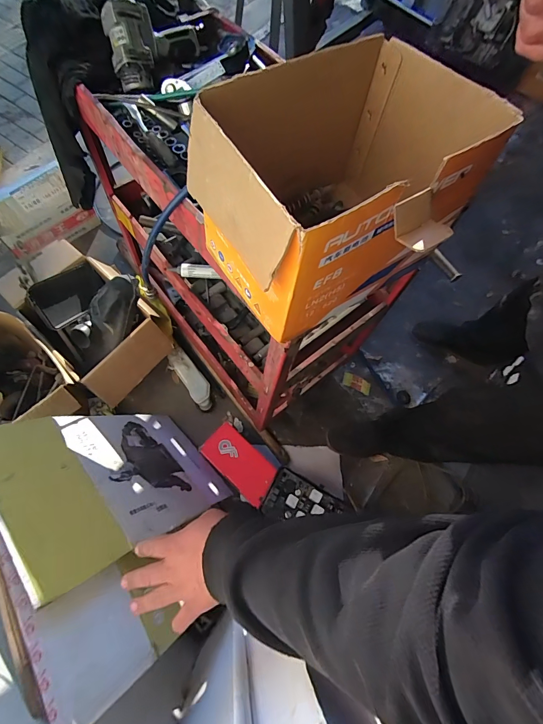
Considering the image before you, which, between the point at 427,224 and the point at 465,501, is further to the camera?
the point at 465,501

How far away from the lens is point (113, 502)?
709mm

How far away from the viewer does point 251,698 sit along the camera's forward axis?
18.21 inches

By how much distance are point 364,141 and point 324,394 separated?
906 mm

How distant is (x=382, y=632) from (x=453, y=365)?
1222 mm

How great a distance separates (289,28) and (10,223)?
125.7cm

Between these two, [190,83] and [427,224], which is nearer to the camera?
[427,224]

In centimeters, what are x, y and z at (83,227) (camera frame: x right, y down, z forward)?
(-76.3, -54.4, 134.3)

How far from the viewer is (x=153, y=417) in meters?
1.094

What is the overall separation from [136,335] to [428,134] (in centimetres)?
88.4

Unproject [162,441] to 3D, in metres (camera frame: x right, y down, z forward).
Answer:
(-0.313, 0.221, 1.019)

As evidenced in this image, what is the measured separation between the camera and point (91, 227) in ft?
4.476

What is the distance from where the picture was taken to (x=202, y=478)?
1.029 meters

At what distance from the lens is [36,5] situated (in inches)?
21.60

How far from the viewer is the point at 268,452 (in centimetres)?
118.8

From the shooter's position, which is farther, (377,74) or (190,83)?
(190,83)

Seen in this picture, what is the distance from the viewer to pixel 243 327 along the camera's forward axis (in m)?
0.814

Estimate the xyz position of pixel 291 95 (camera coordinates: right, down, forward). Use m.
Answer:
(0.022, -0.294, 0.367)

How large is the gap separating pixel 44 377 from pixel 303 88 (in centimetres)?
109.6

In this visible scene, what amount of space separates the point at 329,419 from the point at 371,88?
0.982 meters

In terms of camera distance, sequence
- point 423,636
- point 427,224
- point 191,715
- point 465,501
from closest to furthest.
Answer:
point 423,636 → point 427,224 → point 191,715 → point 465,501

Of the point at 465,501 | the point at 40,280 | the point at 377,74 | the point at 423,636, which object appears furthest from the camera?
the point at 465,501

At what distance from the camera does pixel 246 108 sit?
0.338 meters
